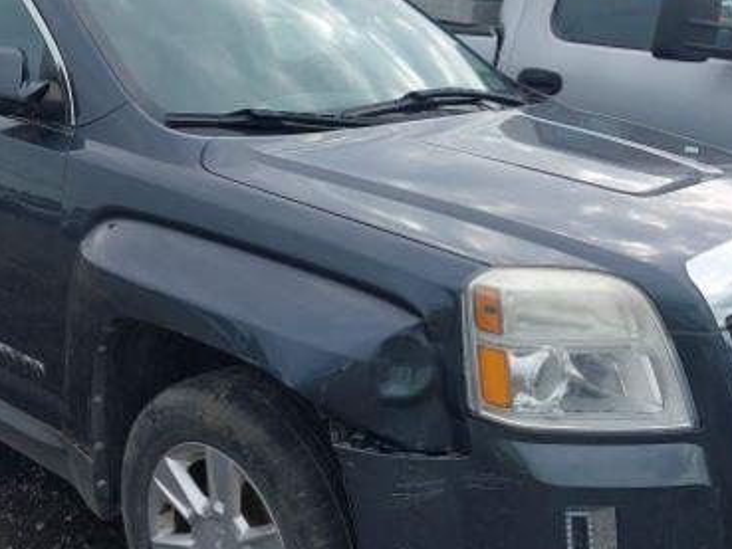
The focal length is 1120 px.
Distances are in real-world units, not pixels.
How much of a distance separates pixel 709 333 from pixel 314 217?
0.84 metres

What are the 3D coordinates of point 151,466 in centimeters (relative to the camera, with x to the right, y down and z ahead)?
(-52, 46, 268)

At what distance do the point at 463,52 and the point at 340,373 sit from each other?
82.8 inches

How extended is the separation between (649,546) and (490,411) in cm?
41

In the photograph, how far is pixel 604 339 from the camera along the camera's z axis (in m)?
2.20

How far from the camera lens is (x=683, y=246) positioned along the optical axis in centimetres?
236

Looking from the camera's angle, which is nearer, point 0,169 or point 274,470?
point 274,470

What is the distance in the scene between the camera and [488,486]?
6.99ft

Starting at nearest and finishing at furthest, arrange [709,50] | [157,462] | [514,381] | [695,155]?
[514,381]
[157,462]
[695,155]
[709,50]

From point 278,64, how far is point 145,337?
94 cm

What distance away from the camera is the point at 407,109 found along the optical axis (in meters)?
3.27

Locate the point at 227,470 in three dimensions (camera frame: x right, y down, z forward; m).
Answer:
(-0.31, 0.44, 2.51)

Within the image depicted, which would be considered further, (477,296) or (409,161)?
(409,161)

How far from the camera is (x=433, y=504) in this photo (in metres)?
2.16

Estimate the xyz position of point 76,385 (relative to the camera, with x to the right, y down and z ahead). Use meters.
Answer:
(-0.75, 0.29, 2.88)

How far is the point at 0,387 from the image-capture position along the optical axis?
3234mm

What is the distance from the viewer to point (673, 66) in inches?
191

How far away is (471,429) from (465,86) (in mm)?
1763

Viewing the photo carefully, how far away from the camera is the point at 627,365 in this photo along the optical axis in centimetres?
220

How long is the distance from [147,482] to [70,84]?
106cm

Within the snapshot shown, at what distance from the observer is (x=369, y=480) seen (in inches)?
86.7

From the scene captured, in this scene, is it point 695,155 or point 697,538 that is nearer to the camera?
point 697,538

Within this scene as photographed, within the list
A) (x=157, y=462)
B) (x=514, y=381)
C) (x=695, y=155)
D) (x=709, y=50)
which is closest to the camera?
(x=514, y=381)
